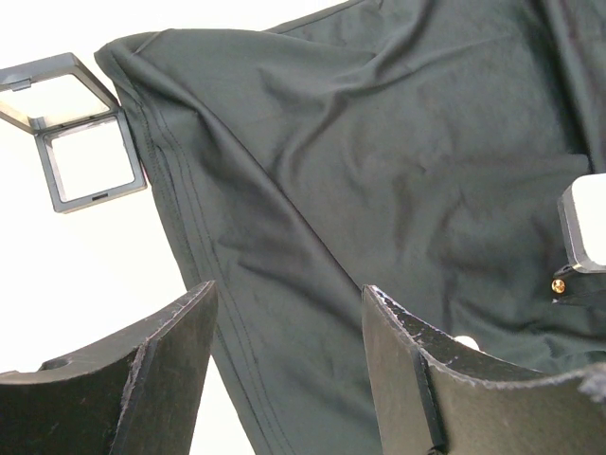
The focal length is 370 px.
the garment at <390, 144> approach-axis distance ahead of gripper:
0.18 metres
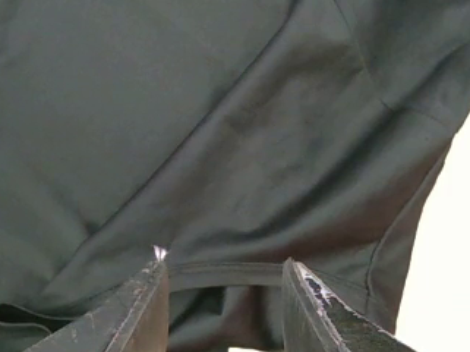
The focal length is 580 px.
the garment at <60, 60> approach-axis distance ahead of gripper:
0.20 metres
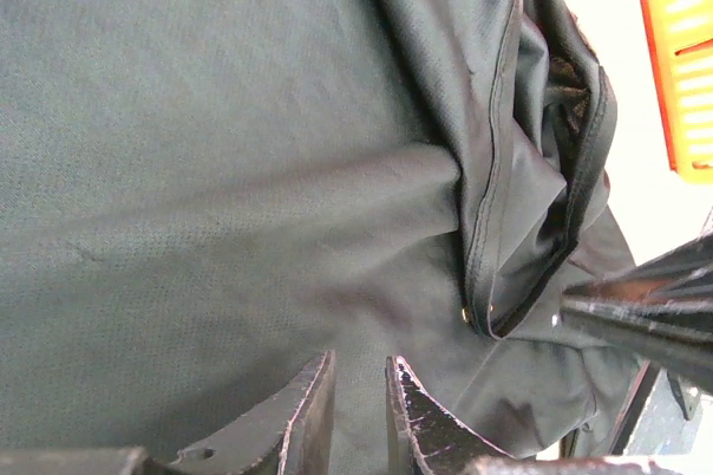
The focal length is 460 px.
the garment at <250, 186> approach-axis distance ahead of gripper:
0.05 metres
